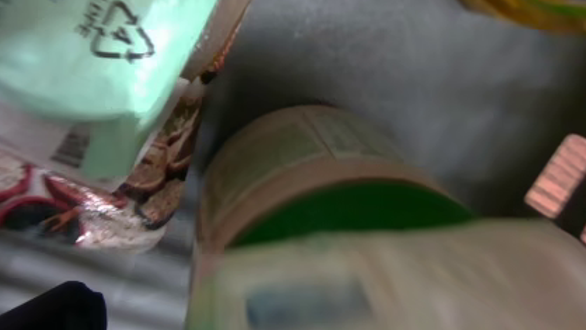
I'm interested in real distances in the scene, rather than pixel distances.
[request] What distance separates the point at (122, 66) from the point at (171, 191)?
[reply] about 0.066 meters
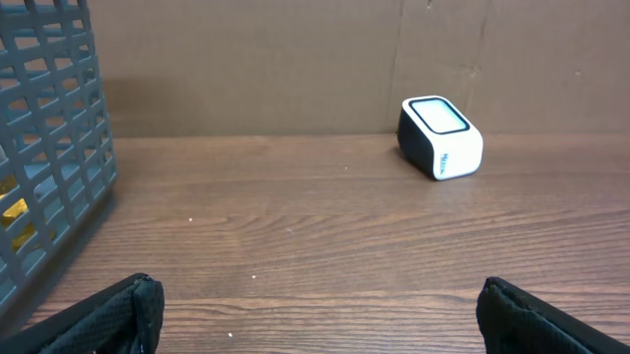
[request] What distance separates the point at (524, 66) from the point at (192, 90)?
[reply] about 0.603 meters
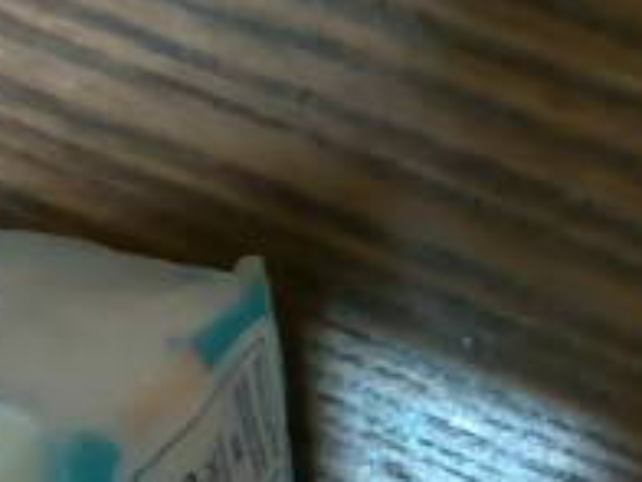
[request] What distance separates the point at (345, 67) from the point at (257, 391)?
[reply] about 0.023 meters
